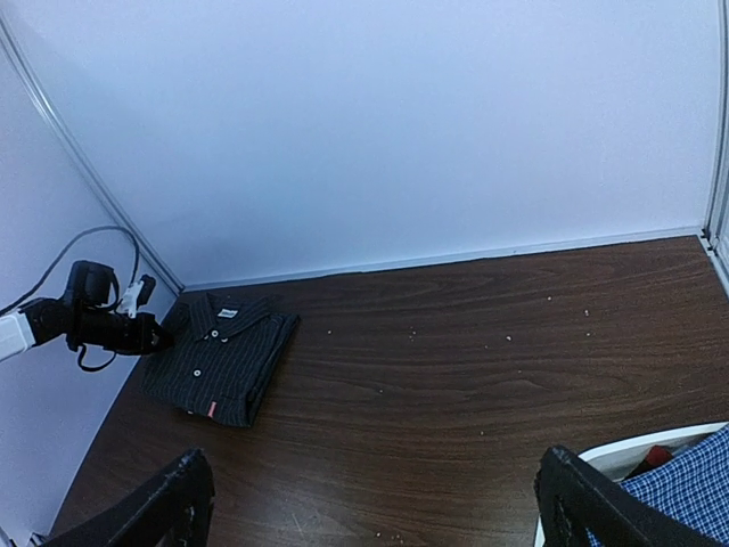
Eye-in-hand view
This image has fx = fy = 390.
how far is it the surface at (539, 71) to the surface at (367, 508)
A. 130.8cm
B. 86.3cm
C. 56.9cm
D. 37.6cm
C.
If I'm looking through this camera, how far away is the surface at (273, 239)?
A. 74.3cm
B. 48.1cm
A.
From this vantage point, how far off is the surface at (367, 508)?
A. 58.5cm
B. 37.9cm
B.
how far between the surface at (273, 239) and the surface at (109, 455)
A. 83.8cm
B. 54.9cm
B.
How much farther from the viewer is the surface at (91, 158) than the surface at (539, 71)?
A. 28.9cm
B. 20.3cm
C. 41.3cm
A.
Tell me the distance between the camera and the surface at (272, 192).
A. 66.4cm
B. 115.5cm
A.
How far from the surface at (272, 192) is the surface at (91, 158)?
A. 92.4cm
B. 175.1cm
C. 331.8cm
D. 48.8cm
D.
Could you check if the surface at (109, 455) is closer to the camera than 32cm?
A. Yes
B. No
B.
